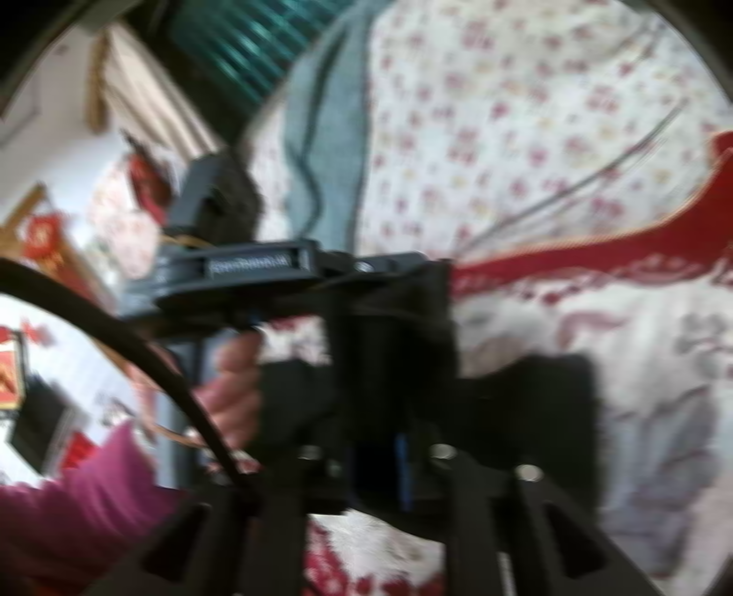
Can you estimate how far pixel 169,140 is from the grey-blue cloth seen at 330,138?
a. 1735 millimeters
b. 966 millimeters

b. 966 millimeters

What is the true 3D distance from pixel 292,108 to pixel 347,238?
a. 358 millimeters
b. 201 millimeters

a. 358 millimeters

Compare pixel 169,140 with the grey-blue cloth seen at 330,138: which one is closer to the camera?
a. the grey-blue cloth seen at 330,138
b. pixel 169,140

a. the grey-blue cloth seen at 330,138

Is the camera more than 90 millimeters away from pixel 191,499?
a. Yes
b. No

b. No

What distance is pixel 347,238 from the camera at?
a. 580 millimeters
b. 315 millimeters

a. 580 millimeters

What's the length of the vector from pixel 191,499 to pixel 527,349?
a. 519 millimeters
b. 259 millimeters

b. 259 millimeters

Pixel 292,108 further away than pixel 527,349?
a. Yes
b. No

a. Yes

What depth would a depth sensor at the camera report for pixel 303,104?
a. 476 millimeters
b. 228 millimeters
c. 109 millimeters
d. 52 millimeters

a. 476 millimeters

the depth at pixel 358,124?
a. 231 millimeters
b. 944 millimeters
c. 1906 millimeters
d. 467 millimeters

d. 467 millimeters

